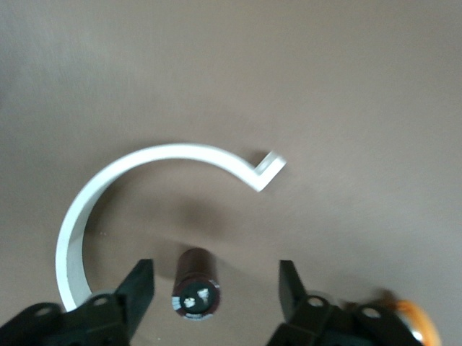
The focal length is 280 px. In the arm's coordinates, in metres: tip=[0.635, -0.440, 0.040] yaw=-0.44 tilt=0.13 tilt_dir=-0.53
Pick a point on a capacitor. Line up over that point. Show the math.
Capacitor: pixel (196, 283)
Going straight down, the gripper lands at: (215, 280)
Gap right in the image ≈ -0.011 m
Gap up in the image ≈ 0.000 m
Image right, in the arm's axes = (cos(yaw), sin(yaw)) = (cos(-0.44), sin(-0.44)) = (0.905, -0.426)
Image up, in the arm's axes = (-sin(yaw), cos(yaw)) = (0.426, 0.905)
Move = gap right * image right + gap up * image up = -0.011 * (0.905, -0.426) + 0.000 * (0.426, 0.905) = (-0.010, 0.005) m
Goal = tip + move = (0.635, -0.440) + (-0.010, 0.005) = (0.625, -0.435) m
Distance to move = sqrt((-0.010)^2 + 0.005^2) = 0.011 m
Lined up to begin with (within 0.02 m)? 0.011 < 0.02, so yes
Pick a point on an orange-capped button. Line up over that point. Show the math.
Orange-capped button: pixel (415, 323)
Going straight down, the gripper lands at: (215, 280)
Gap right in the image ≈ 0.147 m
Gap up in the image ≈ -0.054 m
Image right, in the arm's axes = (cos(yaw), sin(yaw)) = (cos(-0.44), sin(-0.44)) = (0.905, -0.426)
Image up, in the arm's axes = (-sin(yaw), cos(yaw)) = (0.426, 0.905)
Move = gap right * image right + gap up * image up = 0.147 * (0.905, -0.426) + (-0.054) * (0.426, 0.905) = (0.110, -0.111) m
Goal = tip + move = (0.635, -0.440) + (0.110, -0.111) = (0.745, -0.551) m
Distance to move = sqrt(0.110^2 + (-0.111)^2) = 0.156 m
Lined up to begin with (within 0.02 m)? 0.156 >= 0.02, so no
